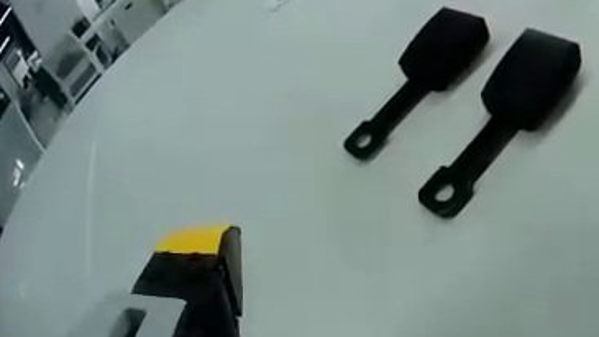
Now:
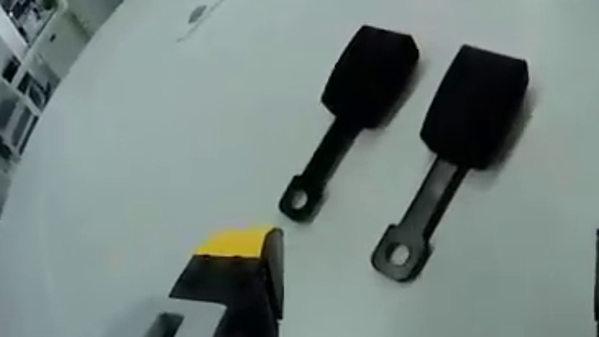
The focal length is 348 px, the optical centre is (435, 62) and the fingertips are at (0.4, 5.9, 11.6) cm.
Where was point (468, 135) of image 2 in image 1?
[522, 102]
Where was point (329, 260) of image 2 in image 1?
[380, 193]
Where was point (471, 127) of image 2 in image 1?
[525, 95]
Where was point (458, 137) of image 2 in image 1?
[513, 102]
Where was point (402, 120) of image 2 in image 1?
[467, 87]
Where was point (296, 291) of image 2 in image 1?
[346, 219]
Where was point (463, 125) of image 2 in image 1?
[518, 93]
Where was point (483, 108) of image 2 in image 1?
[538, 76]
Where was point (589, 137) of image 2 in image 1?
out of view
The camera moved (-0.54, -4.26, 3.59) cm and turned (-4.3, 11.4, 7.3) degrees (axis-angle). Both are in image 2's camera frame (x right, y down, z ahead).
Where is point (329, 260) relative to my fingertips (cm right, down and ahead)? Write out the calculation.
Same point in image 1: (380, 193)
Lens distortion: too large to triangulate
Estimated depth ≈ 18.7 cm
Right of the camera ≈ -6.7 cm
Down from the camera ≈ 12.5 cm
From the fingertips = (right, down, depth) - fingertips = (-6.7, 12.5, 18.7) - (0.4, 5.9, 11.6) = (-7.1, 6.6, 7.1) cm
Between the fingers? no
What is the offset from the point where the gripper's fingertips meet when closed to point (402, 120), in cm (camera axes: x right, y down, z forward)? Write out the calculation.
Same point in image 1: (467, 87)
Lens distortion: small
With the camera's turn undone = (467, 87) rotated by (4.3, -11.4, -7.3) degrees = (399, 61)
Parallax in y = 61 - 120 = -59 px
Pixels from centre = 61 - 62 = -1 px
Depth = (focal length * move down - pixels from centre * move ahead) / parallax = (348 * (-4.26) - (-1) * 3.59) / (-59) = (-1482.48 - (-3.59)) / (-59) = -1478.89 / (-59) = 25.1 cm
Right of the camera = (x - centre x) * depth / focal length = (402 - 435) * 25.1 / 348 = -2.4 cm
Down from the camera = (y - centre y) * depth / focal length = (120 - 62) * 25.1 / 348 = 4.2 cm
From the fingertips = (right, down, depth) - fingertips = (-2.4, 4.2, 25.1) - (0.4, 5.9, 11.6) = (-2.8, -1.7, 13.5) cm
Between the fingers? no
